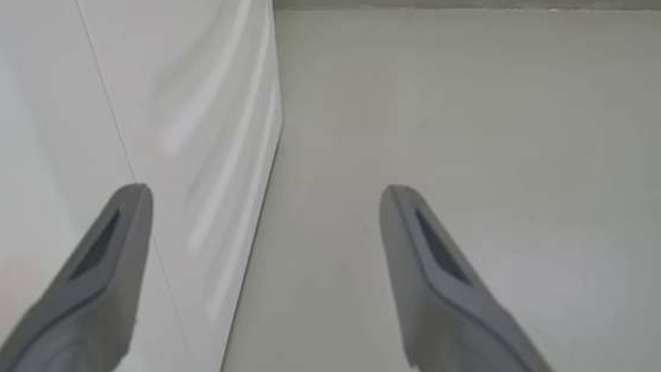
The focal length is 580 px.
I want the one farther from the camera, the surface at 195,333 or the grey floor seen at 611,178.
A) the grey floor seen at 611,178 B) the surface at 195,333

A

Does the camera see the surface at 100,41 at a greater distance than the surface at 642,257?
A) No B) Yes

A

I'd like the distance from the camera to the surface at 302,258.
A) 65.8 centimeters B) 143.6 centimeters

A

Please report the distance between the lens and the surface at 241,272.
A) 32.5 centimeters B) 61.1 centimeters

B

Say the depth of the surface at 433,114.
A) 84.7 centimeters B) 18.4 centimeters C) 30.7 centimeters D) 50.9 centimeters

A

